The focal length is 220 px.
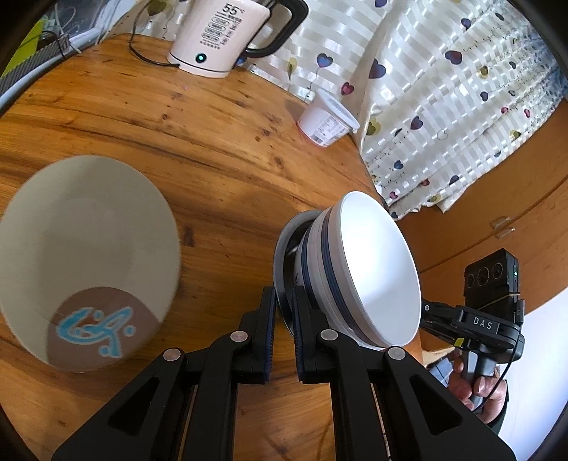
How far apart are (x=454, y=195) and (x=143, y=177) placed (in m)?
1.152

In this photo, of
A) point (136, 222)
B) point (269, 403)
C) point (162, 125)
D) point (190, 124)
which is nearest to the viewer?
point (136, 222)

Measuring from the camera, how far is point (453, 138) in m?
0.626

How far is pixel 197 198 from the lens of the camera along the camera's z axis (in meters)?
0.199

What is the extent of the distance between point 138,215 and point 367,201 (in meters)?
0.167

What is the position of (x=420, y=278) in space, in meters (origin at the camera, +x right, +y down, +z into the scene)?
(0.684, 0.203, 0.913)

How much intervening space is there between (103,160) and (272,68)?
51.2 centimetres

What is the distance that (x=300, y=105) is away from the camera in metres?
0.508

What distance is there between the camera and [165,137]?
8.02 inches

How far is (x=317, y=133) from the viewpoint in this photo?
0.397 m

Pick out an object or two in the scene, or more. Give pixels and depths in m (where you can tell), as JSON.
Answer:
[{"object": "lidded yogurt tub", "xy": [326, 121], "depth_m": 0.371}, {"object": "grey plate", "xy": [282, 255], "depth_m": 0.136}, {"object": "separate pale bowl", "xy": [88, 248]}, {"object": "cream electric kettle", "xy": [219, 35]}, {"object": "round wooden table", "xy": [213, 148], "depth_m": 0.242}, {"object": "heart-patterned curtain", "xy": [443, 106], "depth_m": 0.556}]

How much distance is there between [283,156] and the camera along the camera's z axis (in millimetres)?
326

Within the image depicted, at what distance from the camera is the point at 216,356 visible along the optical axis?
6.6 cm

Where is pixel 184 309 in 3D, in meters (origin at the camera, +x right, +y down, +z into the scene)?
(-0.075, 0.055, 0.149)

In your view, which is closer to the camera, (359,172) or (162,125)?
(162,125)

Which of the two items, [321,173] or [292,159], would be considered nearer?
[292,159]

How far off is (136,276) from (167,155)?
0.472ft

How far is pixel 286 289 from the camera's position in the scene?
0.126 metres
